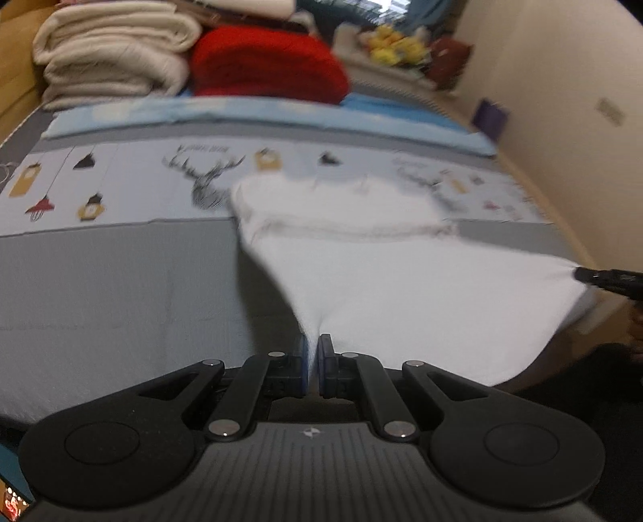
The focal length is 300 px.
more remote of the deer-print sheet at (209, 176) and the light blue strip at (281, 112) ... the light blue strip
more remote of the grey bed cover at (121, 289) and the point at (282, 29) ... the point at (282, 29)
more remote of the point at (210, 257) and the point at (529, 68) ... the point at (529, 68)
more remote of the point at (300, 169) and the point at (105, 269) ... the point at (300, 169)
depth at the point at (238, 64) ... 78.3 centimeters
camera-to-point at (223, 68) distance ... 77.7 centimeters
